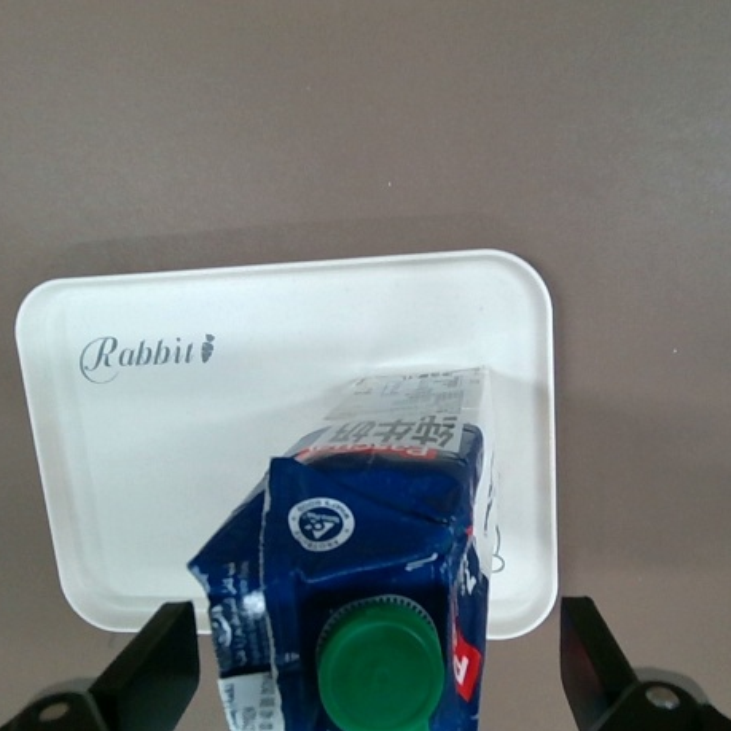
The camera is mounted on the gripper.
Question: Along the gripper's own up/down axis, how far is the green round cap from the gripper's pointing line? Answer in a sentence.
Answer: Nudge it 1.0 centimetres down.

